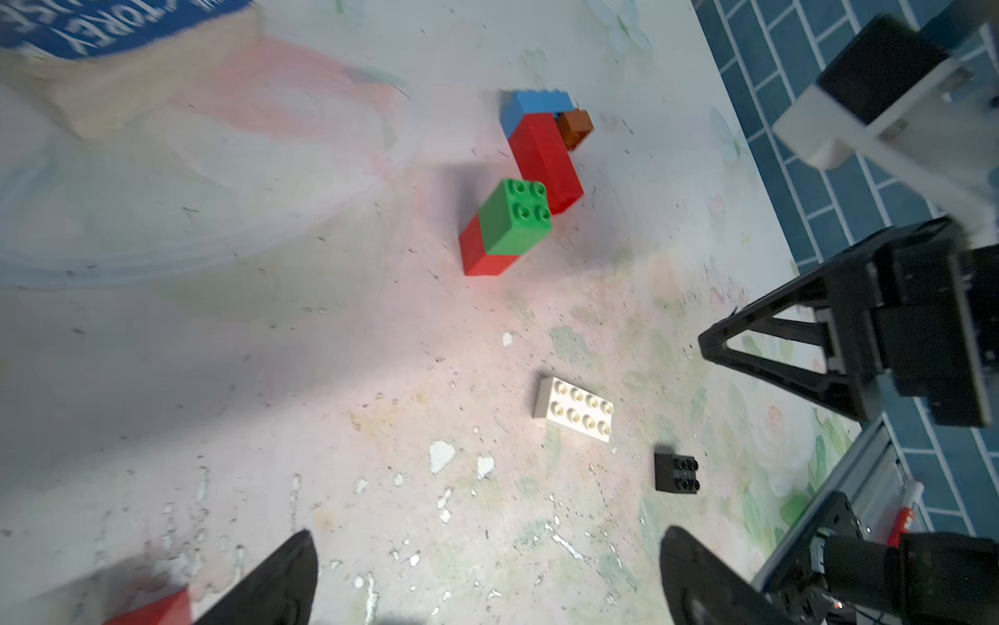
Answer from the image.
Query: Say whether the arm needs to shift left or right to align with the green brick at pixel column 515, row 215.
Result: Right
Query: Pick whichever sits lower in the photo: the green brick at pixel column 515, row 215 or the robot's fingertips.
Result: The robot's fingertips
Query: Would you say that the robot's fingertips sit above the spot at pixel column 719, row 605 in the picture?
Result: Yes
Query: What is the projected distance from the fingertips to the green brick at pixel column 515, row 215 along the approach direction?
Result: About 17 centimeters
